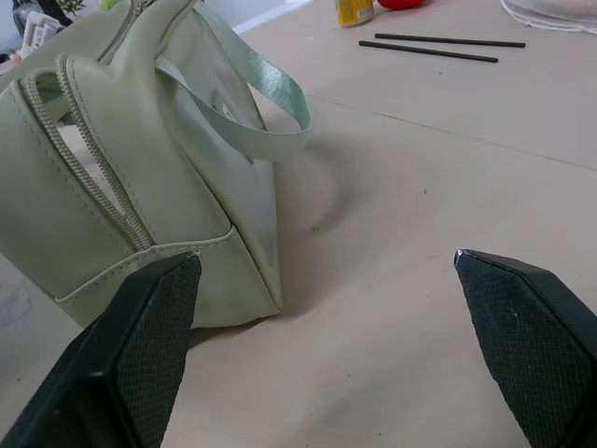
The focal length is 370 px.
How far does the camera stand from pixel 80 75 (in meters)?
0.122

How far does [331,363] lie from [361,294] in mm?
38

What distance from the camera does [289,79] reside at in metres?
0.218

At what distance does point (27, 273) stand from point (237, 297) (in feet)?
0.285

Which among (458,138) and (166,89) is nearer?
(166,89)

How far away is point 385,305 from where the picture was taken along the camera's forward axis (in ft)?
0.551

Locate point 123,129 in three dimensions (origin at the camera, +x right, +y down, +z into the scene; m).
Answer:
(-0.059, -0.033, 0.125)

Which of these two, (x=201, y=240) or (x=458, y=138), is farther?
(x=458, y=138)

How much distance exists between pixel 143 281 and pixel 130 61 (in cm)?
9.2

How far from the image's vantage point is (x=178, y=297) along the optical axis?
8.3 cm

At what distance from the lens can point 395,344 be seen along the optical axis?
0.150m

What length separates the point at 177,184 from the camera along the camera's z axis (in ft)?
0.455

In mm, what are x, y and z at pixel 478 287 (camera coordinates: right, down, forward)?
(46, 16, 91)

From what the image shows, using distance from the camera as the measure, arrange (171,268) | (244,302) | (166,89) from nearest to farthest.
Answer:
1. (171,268)
2. (166,89)
3. (244,302)

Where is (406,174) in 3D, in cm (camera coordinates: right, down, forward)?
(7.3, -3.3, 23.9)

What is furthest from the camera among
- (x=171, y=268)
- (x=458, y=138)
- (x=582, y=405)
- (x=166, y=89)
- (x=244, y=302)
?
(x=458, y=138)

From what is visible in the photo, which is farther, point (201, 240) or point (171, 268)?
point (201, 240)

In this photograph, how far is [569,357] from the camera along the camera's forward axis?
0.060 m

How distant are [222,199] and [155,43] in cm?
6.6

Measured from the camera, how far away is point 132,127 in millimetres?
125

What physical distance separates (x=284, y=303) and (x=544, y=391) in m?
0.131

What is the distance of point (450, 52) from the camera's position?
1.178ft

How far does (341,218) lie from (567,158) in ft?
0.430
